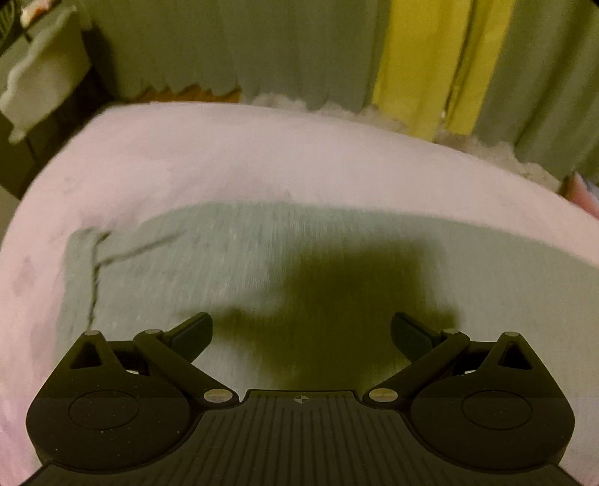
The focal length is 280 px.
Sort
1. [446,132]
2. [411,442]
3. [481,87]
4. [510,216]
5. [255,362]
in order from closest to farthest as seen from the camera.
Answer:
[411,442]
[255,362]
[510,216]
[481,87]
[446,132]

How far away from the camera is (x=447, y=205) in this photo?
9.02 inches

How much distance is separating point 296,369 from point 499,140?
41.52 inches

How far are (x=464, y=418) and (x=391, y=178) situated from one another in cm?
22.5

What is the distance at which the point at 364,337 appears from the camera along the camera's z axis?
0.496 feet

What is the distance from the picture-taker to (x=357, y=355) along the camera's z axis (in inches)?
5.73

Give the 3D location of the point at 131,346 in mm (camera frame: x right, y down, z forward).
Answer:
(-59, 34, 80)

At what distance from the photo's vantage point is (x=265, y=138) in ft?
0.890

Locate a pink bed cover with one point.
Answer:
(232, 165)

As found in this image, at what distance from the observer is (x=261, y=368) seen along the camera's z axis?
5.61 inches

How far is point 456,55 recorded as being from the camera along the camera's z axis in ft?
1.665

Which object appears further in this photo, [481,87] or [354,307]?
[481,87]

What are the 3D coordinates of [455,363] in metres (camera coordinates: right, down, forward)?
(0.050, 0.038, 0.076)

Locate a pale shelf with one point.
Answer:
(41, 75)

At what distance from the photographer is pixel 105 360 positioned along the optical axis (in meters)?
0.064

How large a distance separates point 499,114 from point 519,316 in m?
0.870

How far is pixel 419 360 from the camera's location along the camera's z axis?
0.251ft

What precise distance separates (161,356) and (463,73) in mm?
938

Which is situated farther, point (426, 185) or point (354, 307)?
point (426, 185)
